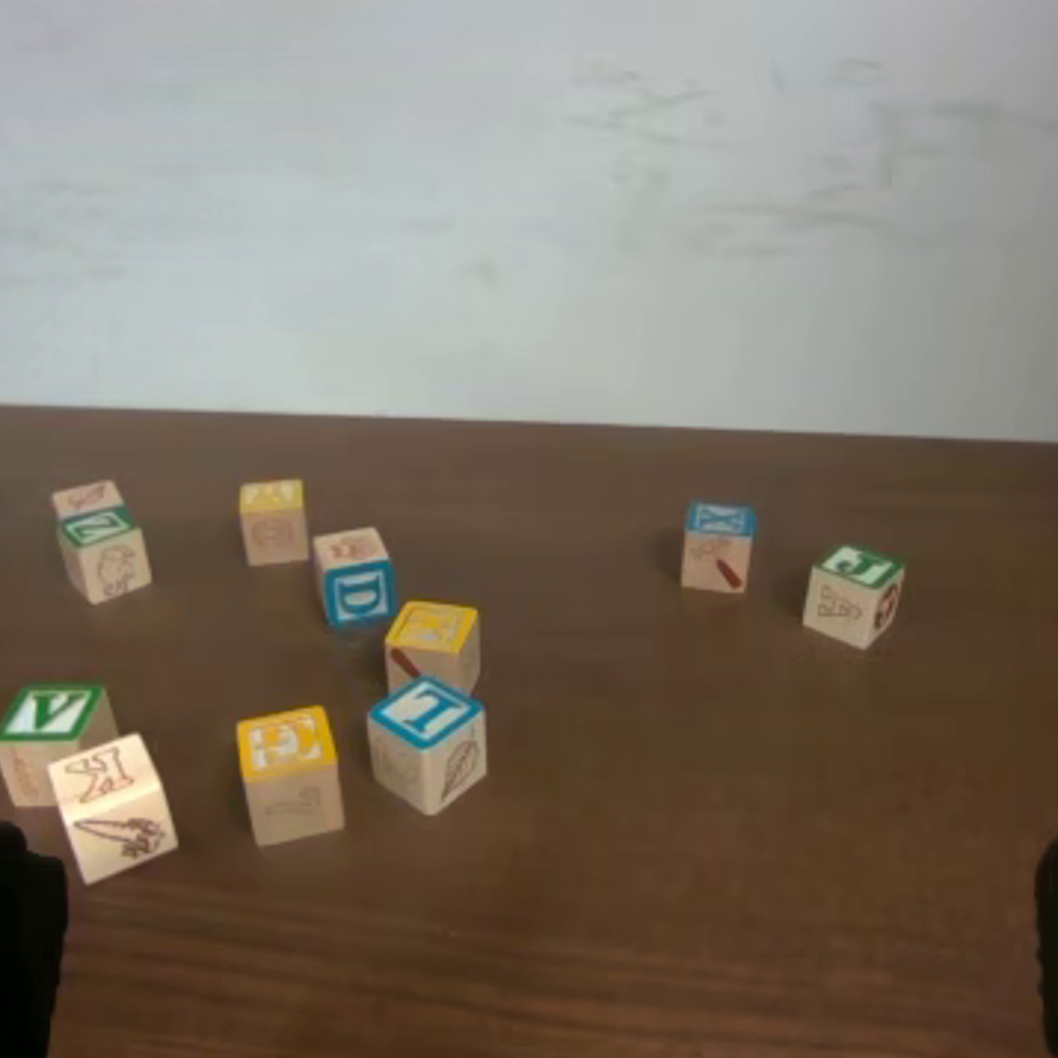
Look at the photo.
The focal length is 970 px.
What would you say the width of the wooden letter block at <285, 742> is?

3.1 cm

